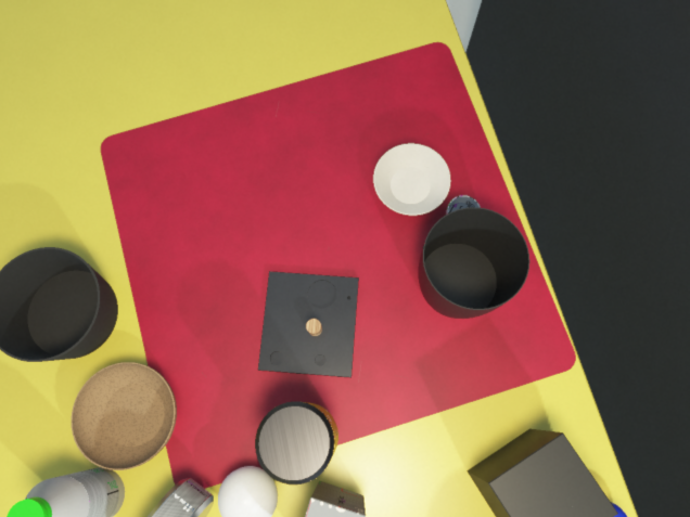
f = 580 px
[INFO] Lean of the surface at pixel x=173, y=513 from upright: 60 deg
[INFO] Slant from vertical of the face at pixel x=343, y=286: 90 deg
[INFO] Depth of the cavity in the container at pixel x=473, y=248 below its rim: 0.097 m
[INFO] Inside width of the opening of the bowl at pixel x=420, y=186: 0.082 m
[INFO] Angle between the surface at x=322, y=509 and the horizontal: 0 deg
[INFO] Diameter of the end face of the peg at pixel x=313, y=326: 0.015 m
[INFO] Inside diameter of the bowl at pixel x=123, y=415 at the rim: 0.100 m
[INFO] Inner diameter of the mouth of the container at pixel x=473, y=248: 0.096 m
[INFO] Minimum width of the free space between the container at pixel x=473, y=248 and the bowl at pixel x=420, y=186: 0.032 m
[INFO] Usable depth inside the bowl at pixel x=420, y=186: 0.019 m
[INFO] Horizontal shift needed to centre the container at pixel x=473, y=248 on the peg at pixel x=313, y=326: 0.163 m
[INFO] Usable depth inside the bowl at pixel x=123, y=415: 0.030 m
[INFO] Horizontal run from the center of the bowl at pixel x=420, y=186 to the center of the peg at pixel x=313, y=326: 0.194 m
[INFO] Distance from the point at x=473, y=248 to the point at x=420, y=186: 0.091 m
